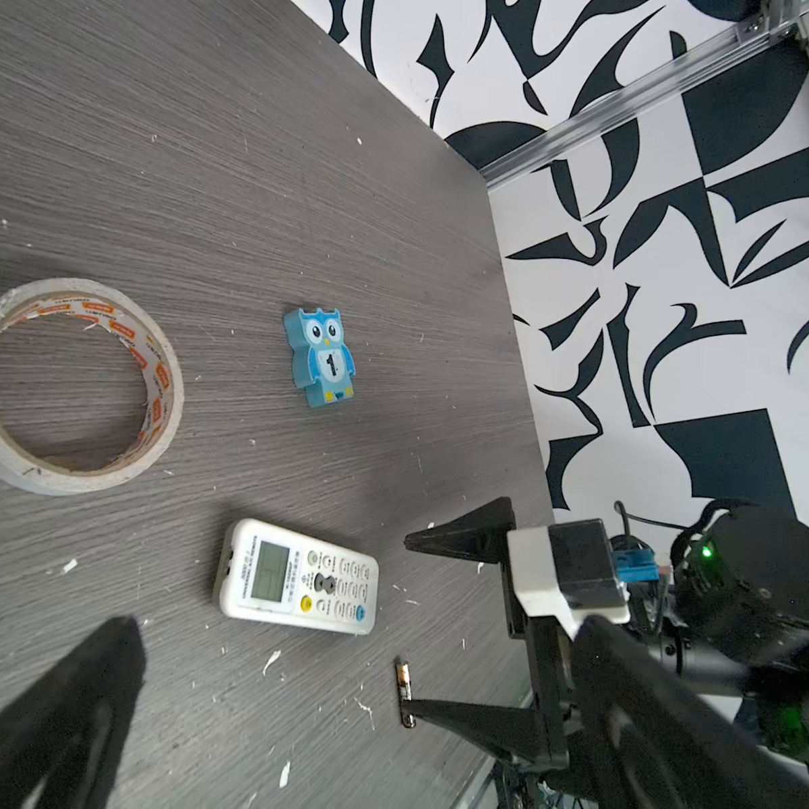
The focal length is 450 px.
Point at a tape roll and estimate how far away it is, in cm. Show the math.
Location: (58, 296)
Edges: (49, 279), (80, 493)
Size in pixels = √((80 − 49)² + (493 − 279)²) = 216 px
Real size ≈ 9.0 cm
Depth = focal length × real size / size in pixels = 450 × 9.0 / 216 = 18.8 cm
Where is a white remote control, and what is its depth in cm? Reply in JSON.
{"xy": [292, 580], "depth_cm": 27.7}
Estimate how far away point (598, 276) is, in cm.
75.2
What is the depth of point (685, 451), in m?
0.677
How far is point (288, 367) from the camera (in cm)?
34.2
